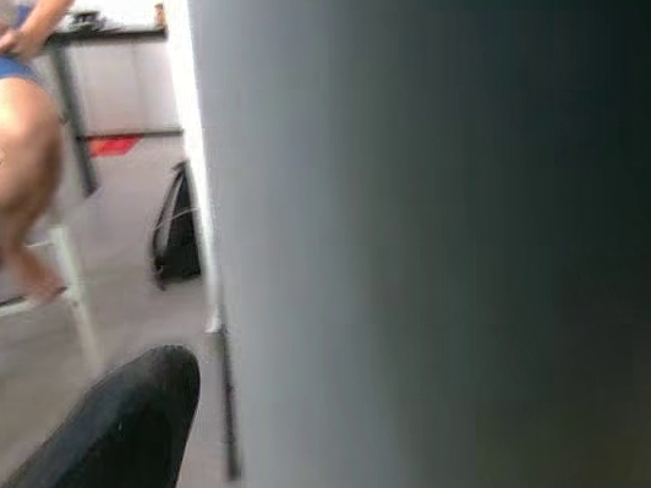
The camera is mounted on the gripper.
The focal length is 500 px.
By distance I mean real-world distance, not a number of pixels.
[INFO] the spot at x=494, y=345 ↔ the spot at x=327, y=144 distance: 3.9 centimeters
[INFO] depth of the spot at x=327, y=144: 7.5 centimeters
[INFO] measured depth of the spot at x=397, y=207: 8.1 centimeters
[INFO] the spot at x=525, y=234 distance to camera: 7.1 centimeters
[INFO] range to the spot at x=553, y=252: 7.2 centimeters
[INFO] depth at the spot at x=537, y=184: 7.6 centimeters
